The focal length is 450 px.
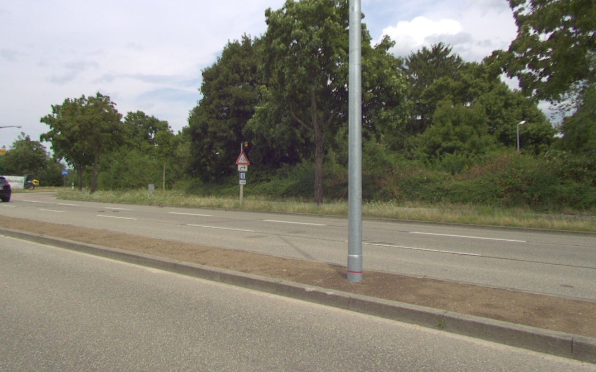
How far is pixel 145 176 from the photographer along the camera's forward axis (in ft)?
151

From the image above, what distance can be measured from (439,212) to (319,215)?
5.00 metres

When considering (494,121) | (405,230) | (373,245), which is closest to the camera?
(373,245)

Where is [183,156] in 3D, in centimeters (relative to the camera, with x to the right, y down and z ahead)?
(-1125, -282, 4344)

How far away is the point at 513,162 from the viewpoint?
23.0 meters

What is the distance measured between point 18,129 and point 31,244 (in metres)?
52.5

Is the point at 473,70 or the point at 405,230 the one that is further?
the point at 473,70

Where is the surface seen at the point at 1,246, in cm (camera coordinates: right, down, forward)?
(-664, 132, 976)

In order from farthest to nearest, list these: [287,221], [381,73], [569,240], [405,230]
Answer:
[381,73], [287,221], [405,230], [569,240]

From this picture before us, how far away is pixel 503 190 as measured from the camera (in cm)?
2222

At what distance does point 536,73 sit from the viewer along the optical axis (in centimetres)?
1647

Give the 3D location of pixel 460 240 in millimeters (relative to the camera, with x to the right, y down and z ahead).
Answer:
(4164, 1353, 11994)

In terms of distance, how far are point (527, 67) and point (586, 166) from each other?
788cm

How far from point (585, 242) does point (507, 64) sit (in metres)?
8.50

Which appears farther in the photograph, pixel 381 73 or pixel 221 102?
pixel 221 102

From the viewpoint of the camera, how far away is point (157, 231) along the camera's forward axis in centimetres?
1287

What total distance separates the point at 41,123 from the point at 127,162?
15.0 meters

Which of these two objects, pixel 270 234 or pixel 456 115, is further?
pixel 456 115

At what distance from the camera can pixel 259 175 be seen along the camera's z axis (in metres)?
32.6

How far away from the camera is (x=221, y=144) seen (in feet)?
107

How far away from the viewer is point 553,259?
8.74 metres

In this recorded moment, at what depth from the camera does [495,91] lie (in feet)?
132

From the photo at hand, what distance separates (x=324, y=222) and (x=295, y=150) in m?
14.2
